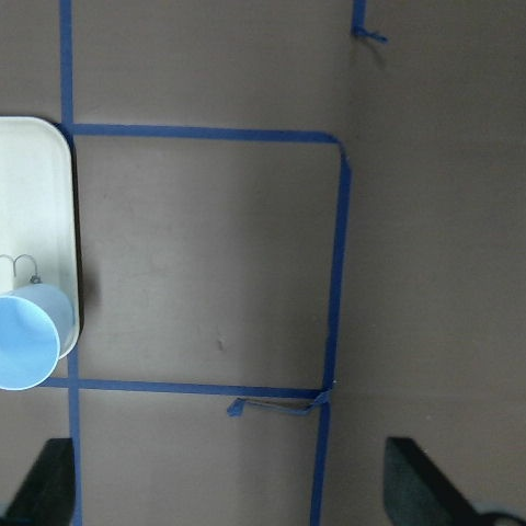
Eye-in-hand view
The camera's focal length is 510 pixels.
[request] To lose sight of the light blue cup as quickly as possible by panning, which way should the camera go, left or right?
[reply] right
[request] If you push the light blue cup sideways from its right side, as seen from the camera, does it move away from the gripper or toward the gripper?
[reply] away from the gripper
